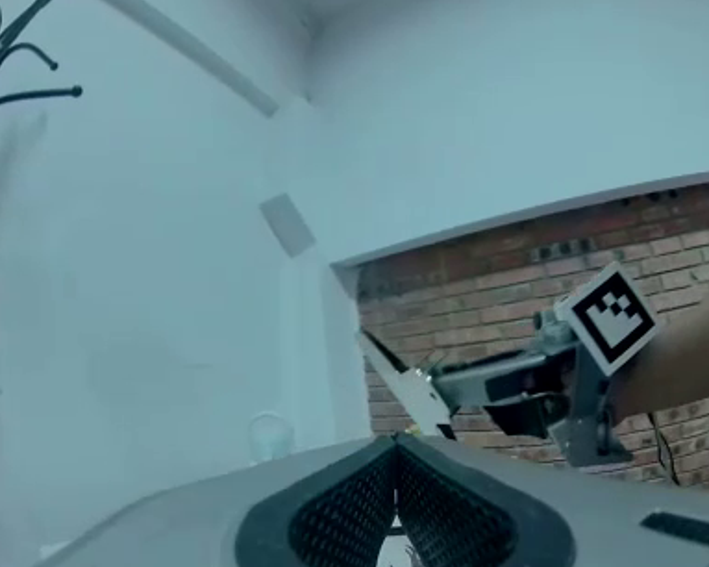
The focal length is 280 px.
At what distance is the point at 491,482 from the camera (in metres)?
0.059

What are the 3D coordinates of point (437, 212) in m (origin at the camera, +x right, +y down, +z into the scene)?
(0.271, -0.237, 0.880)

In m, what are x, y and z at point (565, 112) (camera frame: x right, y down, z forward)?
(0.688, -0.587, 0.706)

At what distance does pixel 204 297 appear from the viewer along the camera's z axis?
0.772 meters

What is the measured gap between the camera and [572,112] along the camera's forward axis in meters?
0.692

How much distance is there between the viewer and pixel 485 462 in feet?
0.242

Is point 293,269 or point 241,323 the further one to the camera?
point 293,269

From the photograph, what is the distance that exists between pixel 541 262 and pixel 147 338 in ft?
3.811

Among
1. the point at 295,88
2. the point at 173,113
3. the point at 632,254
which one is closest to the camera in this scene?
the point at 632,254

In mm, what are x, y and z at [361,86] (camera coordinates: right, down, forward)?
(20, -928, 1171)

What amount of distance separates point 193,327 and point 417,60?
135.6 cm

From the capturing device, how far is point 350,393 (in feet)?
3.238

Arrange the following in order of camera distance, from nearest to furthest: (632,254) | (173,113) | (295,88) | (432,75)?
(632,254), (173,113), (432,75), (295,88)

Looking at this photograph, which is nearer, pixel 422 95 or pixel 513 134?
pixel 513 134

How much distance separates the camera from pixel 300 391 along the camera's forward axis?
958 mm

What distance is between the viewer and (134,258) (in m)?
0.615

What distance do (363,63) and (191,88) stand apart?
2.718 ft

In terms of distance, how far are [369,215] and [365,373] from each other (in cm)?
60.7

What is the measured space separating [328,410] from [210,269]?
0.590 m

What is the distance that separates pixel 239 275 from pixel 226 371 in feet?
1.015

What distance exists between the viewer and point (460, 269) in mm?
949

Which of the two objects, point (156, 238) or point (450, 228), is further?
point (450, 228)

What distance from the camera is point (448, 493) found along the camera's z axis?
0.066 metres
